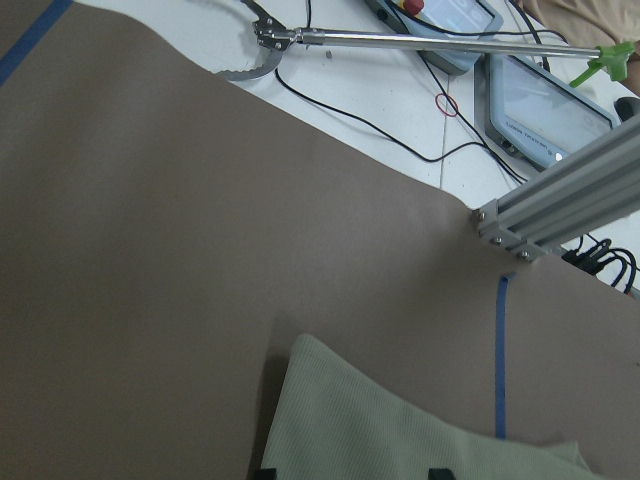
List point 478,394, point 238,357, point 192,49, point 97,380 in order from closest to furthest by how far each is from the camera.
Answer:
point 97,380, point 238,357, point 478,394, point 192,49

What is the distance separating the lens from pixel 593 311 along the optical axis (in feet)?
1.501

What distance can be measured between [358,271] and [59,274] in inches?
7.54

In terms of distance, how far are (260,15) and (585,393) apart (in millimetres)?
510

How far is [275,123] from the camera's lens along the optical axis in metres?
0.361

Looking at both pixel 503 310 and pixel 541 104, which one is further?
pixel 541 104

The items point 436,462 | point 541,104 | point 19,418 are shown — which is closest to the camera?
point 19,418

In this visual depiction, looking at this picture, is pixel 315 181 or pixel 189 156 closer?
pixel 189 156

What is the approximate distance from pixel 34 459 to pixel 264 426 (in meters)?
0.113

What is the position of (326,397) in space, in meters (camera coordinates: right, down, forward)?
(0.004, 0.096, 0.288)

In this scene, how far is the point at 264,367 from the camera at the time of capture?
0.279 metres

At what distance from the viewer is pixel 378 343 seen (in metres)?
0.324

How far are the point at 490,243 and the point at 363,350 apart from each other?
173 mm

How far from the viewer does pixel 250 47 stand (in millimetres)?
532

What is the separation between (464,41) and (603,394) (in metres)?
0.487

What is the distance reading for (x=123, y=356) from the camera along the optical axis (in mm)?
245

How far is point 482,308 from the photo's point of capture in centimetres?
38.6

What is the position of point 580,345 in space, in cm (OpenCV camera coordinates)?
(24.0, 9.5, 42.8)

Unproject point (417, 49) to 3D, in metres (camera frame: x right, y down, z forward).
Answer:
(0.131, -0.262, 0.630)

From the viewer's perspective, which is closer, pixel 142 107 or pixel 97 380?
pixel 97 380

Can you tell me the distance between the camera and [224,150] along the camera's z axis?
0.329 metres

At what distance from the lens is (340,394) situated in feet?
0.958

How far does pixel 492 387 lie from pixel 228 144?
26.9 cm
